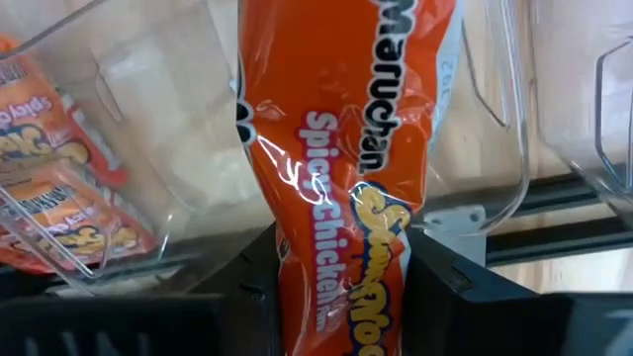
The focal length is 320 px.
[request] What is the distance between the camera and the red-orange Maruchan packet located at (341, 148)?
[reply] 6.0cm
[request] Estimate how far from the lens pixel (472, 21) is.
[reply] 20.8cm
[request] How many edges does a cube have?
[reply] Twelve edges
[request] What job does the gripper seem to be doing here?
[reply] Sorting or moving snack packets
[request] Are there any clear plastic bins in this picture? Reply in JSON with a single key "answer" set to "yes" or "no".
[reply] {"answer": "yes"}
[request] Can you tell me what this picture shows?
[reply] A dark gripper holds a red-orange Maruchan spicy chicken packet above clear plastic bins, with more orange packets in a bin on the left.
